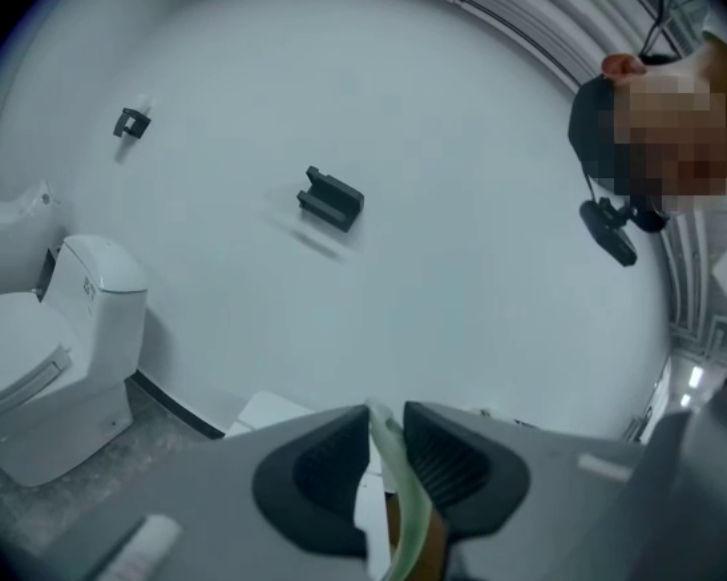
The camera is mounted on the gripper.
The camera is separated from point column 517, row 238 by 606 millimeters.
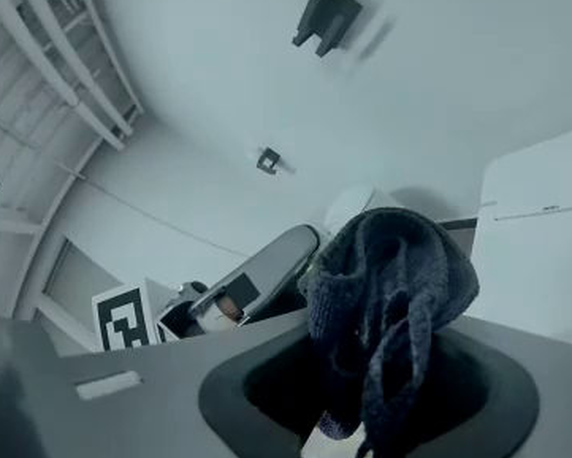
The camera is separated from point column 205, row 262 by 2588 millimeters.
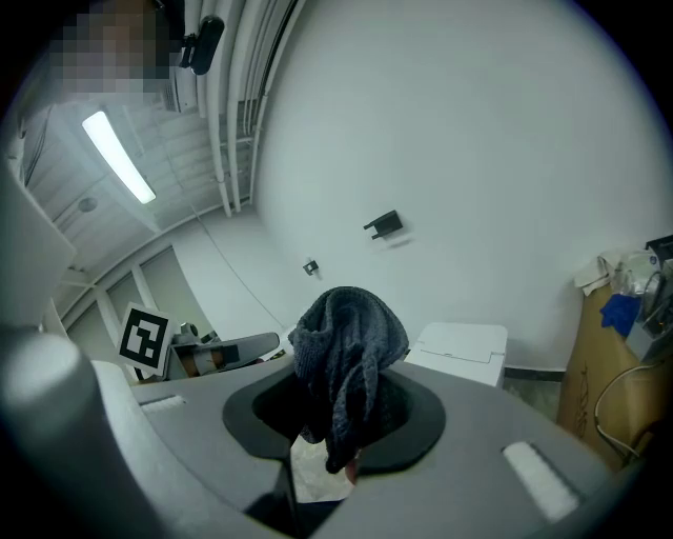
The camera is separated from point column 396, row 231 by 802 millimeters.
